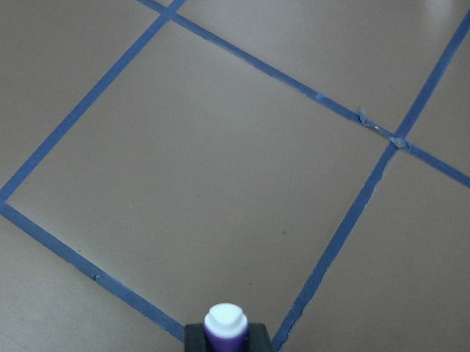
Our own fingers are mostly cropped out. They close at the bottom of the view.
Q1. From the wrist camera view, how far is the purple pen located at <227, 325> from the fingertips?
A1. 0.025 m

